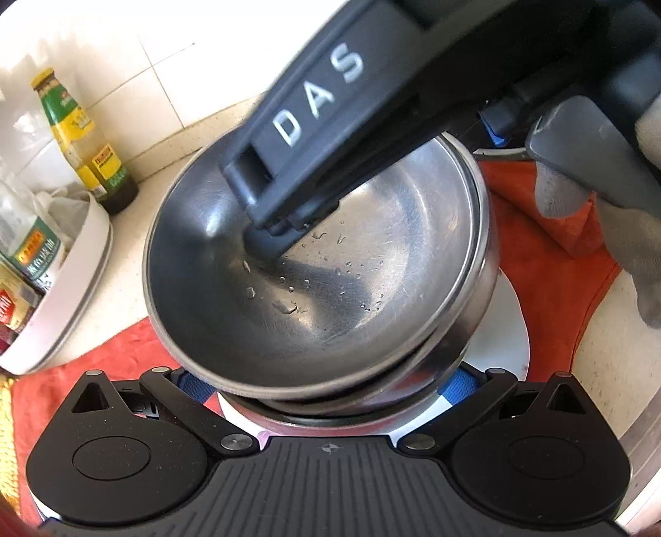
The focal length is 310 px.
Please tell me the depth of the point at column 120, row 193 as seen from the camera. Measure in mm. Return JSON.
Answer: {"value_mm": 335}
Could you tell me how far apart the point at column 571, row 293 and the point at column 120, row 193 really are (mm)? Return JSON.
Answer: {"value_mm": 492}
How far from the camera would you say the point at column 94, row 281 is (mm)? Return JSON.
Answer: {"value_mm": 261}
Report the depth value at the point at column 96, row 222. Measure in mm. Return JSON.
Answer: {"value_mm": 276}
